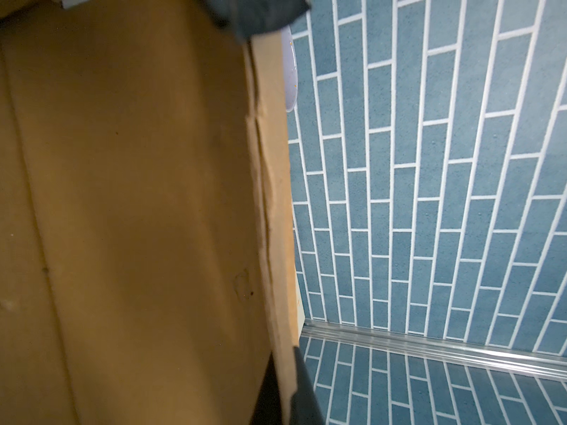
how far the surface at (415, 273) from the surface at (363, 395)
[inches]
11.2
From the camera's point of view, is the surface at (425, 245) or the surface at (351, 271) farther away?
surface at (351, 271)
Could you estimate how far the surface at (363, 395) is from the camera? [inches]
20.9
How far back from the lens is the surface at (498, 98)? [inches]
14.0
